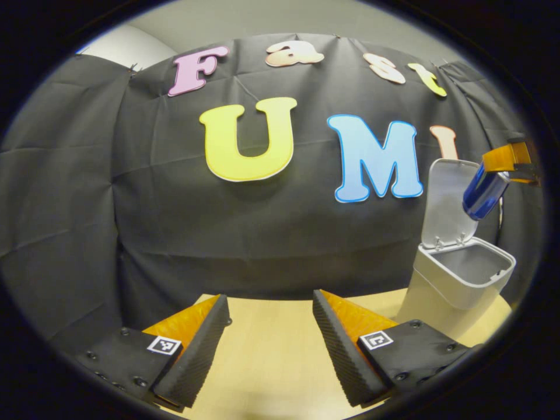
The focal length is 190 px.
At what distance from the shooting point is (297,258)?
2.063 feet

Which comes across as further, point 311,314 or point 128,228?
point 128,228

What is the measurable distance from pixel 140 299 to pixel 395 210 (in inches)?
49.46

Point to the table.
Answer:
[267, 367]

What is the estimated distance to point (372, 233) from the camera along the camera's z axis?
0.62m

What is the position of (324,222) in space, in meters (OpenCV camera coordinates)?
(0.152, 0.047, 0.618)

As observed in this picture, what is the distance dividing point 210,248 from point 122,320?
0.77 m

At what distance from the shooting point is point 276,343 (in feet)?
1.33

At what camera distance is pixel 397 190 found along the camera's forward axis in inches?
23.51

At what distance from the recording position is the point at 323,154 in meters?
0.61

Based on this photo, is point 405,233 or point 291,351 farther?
point 405,233

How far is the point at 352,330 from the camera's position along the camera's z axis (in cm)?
7.5

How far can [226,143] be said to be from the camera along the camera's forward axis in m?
0.59

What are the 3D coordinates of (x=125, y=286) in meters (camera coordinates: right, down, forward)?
(-0.780, 0.448, 0.634)

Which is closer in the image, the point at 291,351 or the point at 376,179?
the point at 291,351

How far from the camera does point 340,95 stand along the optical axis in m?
0.58

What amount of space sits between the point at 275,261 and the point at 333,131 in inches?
22.17

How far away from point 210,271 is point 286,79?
91.8cm
